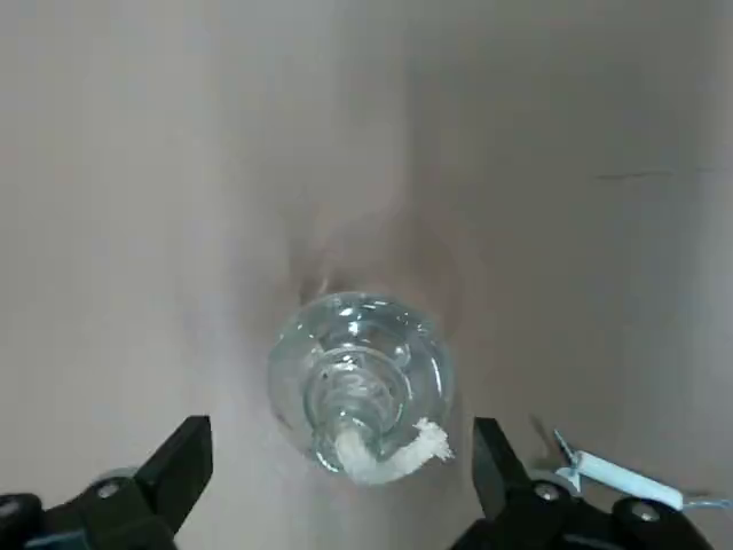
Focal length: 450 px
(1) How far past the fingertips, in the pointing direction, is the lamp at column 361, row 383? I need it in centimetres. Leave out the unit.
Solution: 3.0
